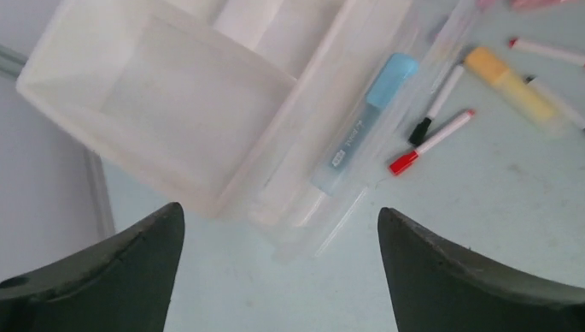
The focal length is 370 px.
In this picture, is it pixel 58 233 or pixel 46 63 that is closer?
pixel 46 63

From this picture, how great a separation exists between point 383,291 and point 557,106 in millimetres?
256

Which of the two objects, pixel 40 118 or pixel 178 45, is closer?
pixel 178 45

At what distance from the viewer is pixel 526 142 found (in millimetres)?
373

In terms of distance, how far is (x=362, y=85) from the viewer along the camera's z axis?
29.2 cm

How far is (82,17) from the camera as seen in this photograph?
253 mm

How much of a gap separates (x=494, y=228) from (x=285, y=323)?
0.25 meters

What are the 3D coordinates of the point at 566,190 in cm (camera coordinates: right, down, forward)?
(26.3, 2.3, 35.4)

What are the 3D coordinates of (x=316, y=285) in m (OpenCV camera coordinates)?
(0.027, 0.136, 0.417)

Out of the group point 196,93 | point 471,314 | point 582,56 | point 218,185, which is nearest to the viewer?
point 471,314

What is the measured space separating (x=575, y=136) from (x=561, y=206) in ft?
0.23

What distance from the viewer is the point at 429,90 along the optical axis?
0.41 metres

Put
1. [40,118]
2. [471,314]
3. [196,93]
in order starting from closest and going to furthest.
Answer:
[471,314]
[196,93]
[40,118]

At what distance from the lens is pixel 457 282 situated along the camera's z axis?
84mm

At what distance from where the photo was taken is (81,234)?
1.839 ft

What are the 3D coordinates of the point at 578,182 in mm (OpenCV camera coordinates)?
(272, 16, 352)

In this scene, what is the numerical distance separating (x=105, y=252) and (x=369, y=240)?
345 mm

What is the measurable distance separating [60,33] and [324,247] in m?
0.32

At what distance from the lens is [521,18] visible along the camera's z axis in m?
0.40

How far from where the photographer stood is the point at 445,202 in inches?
15.27

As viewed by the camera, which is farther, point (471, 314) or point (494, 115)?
point (494, 115)

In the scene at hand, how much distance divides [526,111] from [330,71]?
0.836ft

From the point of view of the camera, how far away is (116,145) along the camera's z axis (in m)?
0.23
